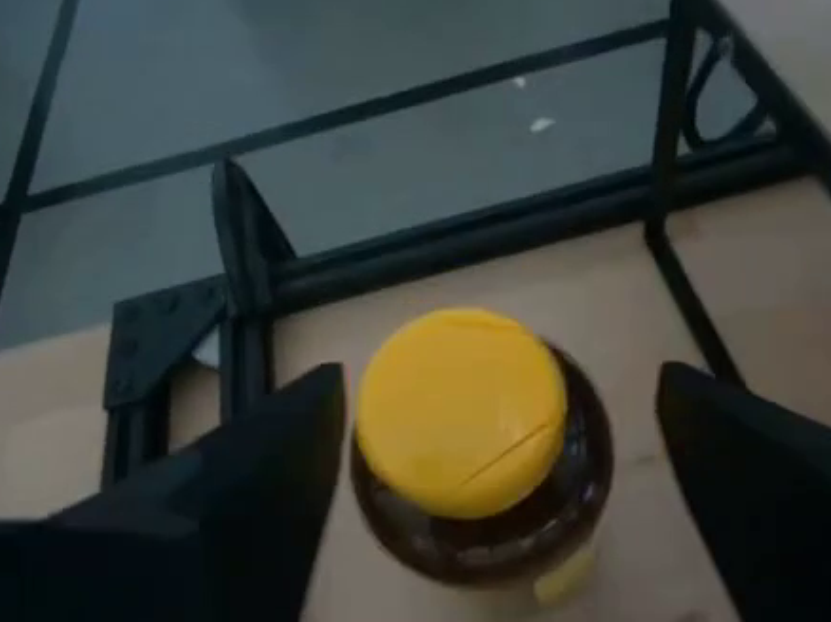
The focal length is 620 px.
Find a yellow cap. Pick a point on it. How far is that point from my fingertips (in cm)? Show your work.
Where the fingertips would meet: at (504, 394), depth ≈ 11.0 cm
Yellow cap: at (461, 393), depth ≈ 9.7 cm
Forward = object depth - fingertip depth = 9.7 - 11.0 = -1.3 cm
Right of the fingertips ≈ -0.8 cm
Down from the fingertips ≈ -0.2 cm
Distance = √(forward² + right² + down²) = √((-1.3)² + (-0.8)² + (-0.2)²) = 1.5 cm
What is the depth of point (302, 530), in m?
0.085
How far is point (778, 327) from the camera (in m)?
0.275
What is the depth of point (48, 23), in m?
2.189
